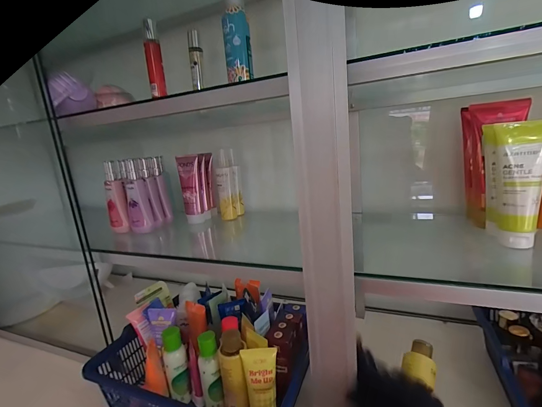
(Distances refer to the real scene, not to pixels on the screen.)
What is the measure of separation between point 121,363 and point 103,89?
0.521 m

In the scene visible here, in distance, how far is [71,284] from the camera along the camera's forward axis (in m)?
1.009

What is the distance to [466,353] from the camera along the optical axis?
1.684ft

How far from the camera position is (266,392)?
40.5 cm

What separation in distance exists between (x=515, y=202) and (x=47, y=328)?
3.711ft

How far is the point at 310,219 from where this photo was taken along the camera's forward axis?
0.321 metres

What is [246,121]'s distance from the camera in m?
0.711

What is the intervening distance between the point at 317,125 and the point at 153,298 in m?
0.481

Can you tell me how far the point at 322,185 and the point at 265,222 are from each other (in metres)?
0.510

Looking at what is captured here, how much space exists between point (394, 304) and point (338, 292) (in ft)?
1.329

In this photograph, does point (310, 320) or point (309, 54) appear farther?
point (310, 320)

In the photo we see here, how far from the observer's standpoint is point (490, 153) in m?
0.382

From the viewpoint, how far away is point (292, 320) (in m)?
0.503

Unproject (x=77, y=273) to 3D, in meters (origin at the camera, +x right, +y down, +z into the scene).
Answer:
(-0.691, 0.249, 1.003)

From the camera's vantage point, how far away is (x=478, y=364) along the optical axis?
485 mm

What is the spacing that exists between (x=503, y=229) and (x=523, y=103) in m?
0.191

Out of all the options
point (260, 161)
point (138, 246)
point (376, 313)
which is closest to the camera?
point (138, 246)

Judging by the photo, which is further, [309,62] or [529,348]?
[529,348]

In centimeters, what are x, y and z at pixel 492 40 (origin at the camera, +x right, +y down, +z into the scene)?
(22.6, -16.6, 28.7)

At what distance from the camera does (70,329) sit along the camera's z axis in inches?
32.43

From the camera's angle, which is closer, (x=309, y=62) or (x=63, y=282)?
(x=309, y=62)

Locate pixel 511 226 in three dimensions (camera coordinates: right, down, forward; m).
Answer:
(0.317, 0.030, 0.371)

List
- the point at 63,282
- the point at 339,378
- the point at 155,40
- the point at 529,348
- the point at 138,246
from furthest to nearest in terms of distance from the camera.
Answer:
the point at 63,282, the point at 138,246, the point at 155,40, the point at 529,348, the point at 339,378
